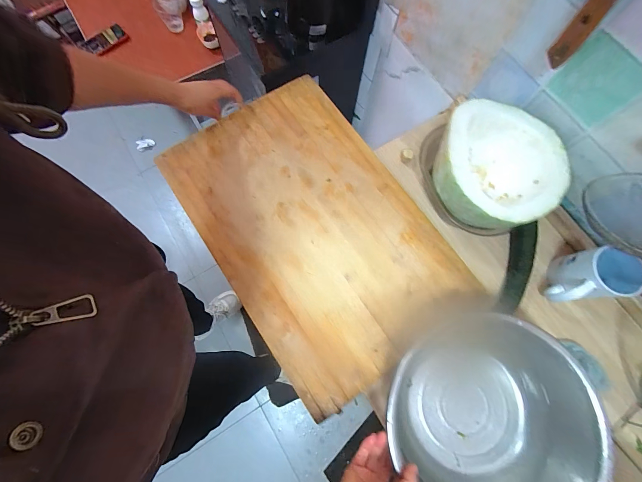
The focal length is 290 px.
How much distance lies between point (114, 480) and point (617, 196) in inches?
25.01

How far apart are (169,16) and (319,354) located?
3.886 ft

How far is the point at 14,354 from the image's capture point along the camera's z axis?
14.0 centimetres

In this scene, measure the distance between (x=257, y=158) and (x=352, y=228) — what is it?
0.747ft

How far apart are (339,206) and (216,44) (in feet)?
2.62

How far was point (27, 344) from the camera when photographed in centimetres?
14.5

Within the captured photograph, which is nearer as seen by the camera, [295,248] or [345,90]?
[295,248]

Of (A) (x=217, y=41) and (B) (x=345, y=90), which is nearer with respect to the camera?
(A) (x=217, y=41)

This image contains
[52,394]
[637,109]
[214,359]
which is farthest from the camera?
[214,359]

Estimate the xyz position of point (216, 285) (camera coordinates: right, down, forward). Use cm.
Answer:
(-45.0, 19.1, 123.5)

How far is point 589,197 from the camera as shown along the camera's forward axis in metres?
0.44

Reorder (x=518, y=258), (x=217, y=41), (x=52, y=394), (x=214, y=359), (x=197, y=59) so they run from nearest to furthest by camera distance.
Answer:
(x=52, y=394) → (x=518, y=258) → (x=214, y=359) → (x=217, y=41) → (x=197, y=59)

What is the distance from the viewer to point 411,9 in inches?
23.89

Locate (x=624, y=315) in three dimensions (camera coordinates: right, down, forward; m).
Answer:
(0.543, 0.133, 0.513)

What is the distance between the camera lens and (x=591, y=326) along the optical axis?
49.8 cm

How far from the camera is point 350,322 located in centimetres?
48.3

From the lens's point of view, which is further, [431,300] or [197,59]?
[197,59]

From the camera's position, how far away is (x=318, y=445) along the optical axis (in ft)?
3.51

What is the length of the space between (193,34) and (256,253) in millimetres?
949

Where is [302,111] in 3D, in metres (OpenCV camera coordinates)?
(-0.038, -0.263, 0.582)

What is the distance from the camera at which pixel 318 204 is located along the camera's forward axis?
1.753ft

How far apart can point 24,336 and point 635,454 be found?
2.538 feet

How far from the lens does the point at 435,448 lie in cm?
43.8
